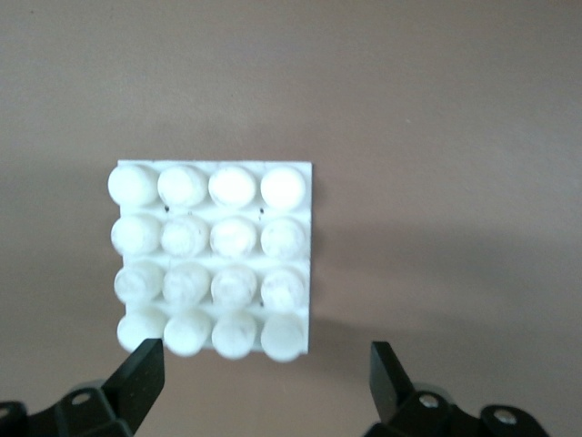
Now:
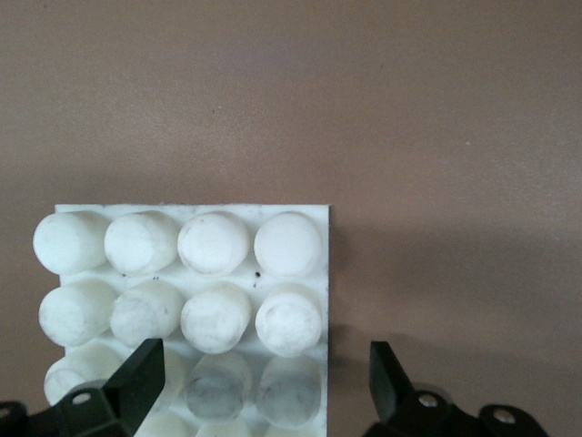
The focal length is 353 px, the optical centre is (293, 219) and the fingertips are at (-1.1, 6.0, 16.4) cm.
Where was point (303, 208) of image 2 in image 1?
[294, 164]
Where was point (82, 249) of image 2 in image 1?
[143, 189]
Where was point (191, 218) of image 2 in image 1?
[217, 169]
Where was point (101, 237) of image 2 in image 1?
[155, 181]
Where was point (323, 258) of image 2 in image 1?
[307, 197]
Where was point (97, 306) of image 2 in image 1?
[151, 230]
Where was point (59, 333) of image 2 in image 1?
[125, 247]
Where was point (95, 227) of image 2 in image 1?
[149, 175]
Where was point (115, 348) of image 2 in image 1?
[161, 262]
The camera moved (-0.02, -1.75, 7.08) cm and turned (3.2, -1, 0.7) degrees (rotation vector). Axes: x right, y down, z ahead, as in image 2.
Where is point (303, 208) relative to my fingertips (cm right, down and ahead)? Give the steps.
In image 1: (294, 164)
Lens distortion: small
With the camera's turn undone = (294, 164) rotated by (-3.2, 1, -0.7) degrees = (300, 184)
Disparity in y = 184 - 208 = -24 px
Pixels from centre = 184 - 219 = -35 px
Depth = (focal length * move down - pixels from centre * move ahead) / disparity = (353 * (-1.75) - (-35) * 7.08) / (-24) = (-617.75 - (-247.8)) / (-24) = -369.95 / (-24) = 15.4 cm
Right of the camera = (x - centre x) * depth / focal length = (303 - 293) * 15.4 / 353 = 0.4 cm
Down from the camera = (y - centre y) * depth / focal length = (208 - 219) * 15.4 / 353 = -0.5 cm
Offset = (right, down, depth) - fingertips = (0.4, -0.5, 15.4) - (-1.1, 6.0, 16.4) = (1.5, -6.5, -1.0) cm
Between the fingers? no
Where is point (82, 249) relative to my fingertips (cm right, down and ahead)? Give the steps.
In image 1: (143, 189)
Lens distortion: small
With the camera's turn undone = (143, 189) rotated by (-3.2, 1, -0.7) degrees = (150, 211)
Disparity in x = 150 - 82 = 68 px
Pixels from centre = 150 - 293 = -143 px
Depth = (focal length * move right - pixels from centre * move ahead) / disparity = (353 * (-0.02) - (-143) * 7.08) / 68 = (-7.06 - (-1012.44)) / 68 = 1005.38 / 68 = 14.8 cm
Right of the camera = (x - centre x) * depth / focal length = (82 - 293) * 14.8 / 353 = -8.8 cm
Down from the camera = (y - centre y) * depth / focal length = (249 - 219) * 14.8 / 353 = 1.3 cm
Offset = (right, down, depth) - fingertips = (-8.8, 1.3, 14.8) - (-1.1, 6.0, 16.4) = (-7.7, -4.7, -1.6) cm
Between the fingers? no
